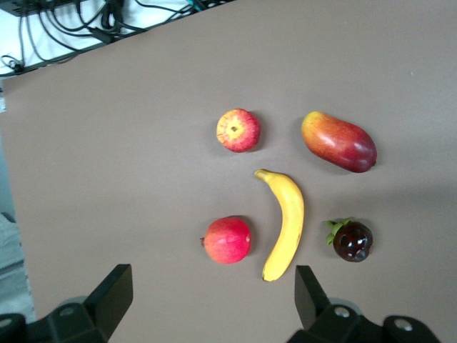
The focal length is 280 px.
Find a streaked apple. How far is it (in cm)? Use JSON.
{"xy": [238, 130], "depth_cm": 42.7}
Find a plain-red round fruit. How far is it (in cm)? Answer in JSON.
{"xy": [227, 240], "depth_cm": 44.0}
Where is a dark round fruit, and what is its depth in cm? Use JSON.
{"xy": [351, 240], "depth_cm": 40.5}
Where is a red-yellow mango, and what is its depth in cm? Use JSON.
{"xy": [339, 141], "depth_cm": 39.3}
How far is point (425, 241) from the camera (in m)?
0.422
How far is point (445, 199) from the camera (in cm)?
41.1
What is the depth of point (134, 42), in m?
0.533
